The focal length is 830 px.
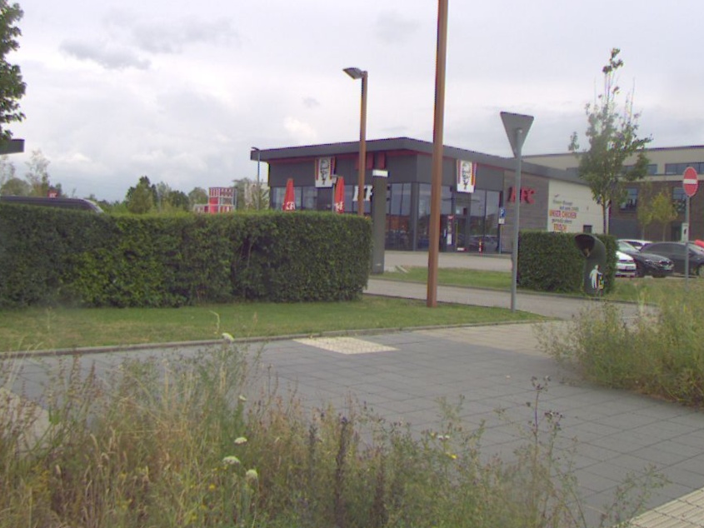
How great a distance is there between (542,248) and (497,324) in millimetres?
8634

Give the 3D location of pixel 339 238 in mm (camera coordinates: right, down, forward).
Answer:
(-234, -433, 14435)

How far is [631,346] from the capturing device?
8042mm

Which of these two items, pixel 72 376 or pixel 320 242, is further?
pixel 320 242

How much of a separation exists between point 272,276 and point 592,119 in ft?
37.0

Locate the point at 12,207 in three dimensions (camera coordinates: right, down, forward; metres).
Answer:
(-4.51, -0.72, 10.59)

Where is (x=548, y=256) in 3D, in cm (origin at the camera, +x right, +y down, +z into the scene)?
(461, -17, 2024)

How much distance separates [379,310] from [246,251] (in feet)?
8.93

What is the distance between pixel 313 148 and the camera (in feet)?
179

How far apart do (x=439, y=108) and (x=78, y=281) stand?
7175 mm

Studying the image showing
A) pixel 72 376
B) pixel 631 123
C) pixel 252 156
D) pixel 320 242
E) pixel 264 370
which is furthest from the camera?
pixel 252 156

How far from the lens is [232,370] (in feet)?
23.8

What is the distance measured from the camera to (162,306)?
1152 cm

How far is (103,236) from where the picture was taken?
11708mm

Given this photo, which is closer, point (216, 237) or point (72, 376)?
point (72, 376)

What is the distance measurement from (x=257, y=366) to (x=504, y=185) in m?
50.4

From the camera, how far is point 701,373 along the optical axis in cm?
768

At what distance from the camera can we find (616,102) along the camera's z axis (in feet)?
73.1

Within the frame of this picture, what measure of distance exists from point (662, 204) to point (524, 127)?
2045 inches

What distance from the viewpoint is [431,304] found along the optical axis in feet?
49.5

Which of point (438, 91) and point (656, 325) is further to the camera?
point (438, 91)

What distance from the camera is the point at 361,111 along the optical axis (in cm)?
2549

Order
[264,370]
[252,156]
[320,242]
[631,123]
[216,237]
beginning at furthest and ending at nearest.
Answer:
[252,156]
[631,123]
[320,242]
[216,237]
[264,370]
